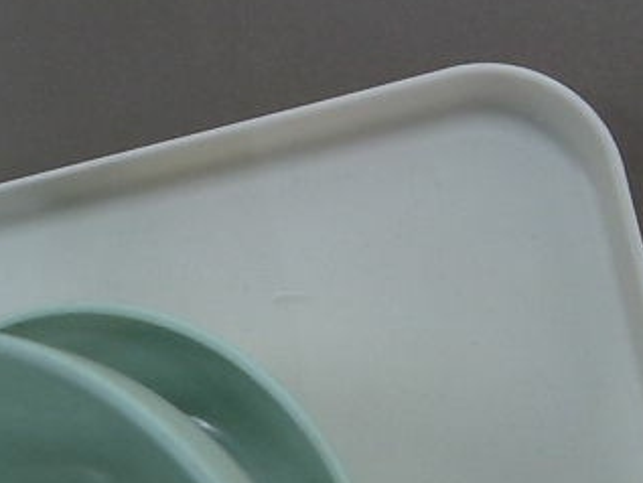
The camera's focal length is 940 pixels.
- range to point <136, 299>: 27.3 cm
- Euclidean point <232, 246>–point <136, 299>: 3.3 cm
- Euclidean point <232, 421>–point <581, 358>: 9.4 cm
